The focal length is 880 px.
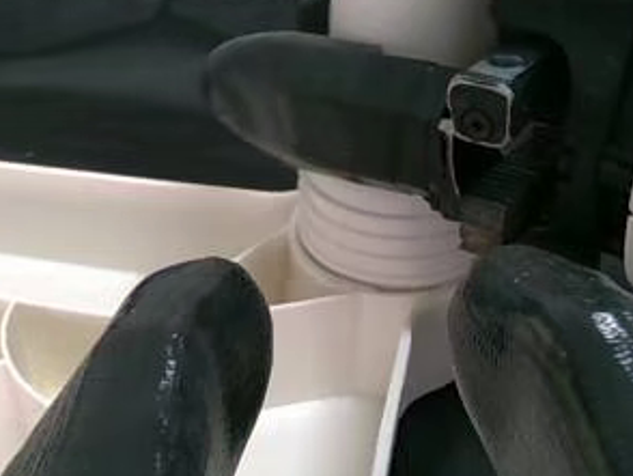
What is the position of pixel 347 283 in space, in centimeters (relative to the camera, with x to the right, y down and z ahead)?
(0.8, 1.1, 21.7)

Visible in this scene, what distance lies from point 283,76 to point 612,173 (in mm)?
69

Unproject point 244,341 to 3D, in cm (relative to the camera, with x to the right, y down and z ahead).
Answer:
(-0.8, 1.1, 9.2)

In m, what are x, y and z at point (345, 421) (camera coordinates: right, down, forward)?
(0.007, 0.045, 0.216)

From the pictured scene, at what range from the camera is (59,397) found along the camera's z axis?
0.072 meters

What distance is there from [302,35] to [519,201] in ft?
0.196

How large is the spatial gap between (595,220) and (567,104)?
22 millimetres

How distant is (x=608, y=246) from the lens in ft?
0.551

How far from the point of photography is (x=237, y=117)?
0.673 feet

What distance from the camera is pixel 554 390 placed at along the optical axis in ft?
0.236

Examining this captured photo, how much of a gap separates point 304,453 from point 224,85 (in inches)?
3.51

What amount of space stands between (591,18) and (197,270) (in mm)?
94

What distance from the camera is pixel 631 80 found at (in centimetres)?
15.4

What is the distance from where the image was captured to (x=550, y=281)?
0.083 meters

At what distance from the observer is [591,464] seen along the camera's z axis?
0.065m

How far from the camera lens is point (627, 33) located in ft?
0.493

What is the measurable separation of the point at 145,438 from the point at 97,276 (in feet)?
0.641

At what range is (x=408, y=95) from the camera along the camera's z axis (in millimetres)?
164

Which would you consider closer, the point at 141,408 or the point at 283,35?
the point at 141,408
